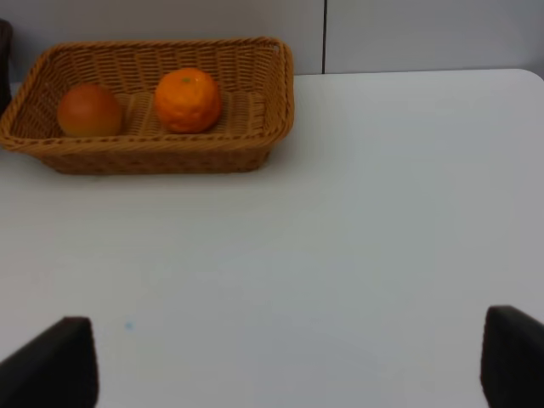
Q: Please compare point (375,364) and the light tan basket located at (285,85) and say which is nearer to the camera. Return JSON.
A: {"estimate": "point (375,364)"}
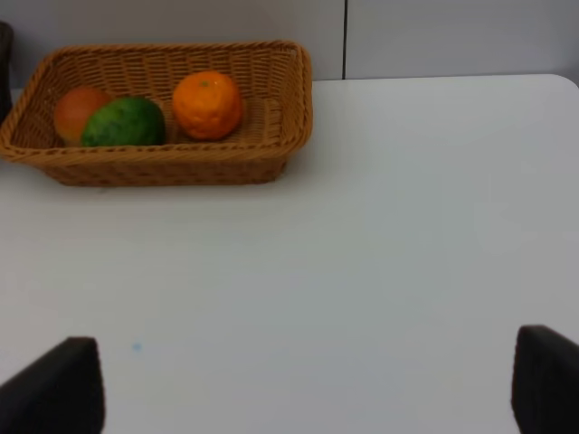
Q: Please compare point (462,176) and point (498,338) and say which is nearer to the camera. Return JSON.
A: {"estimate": "point (498,338)"}
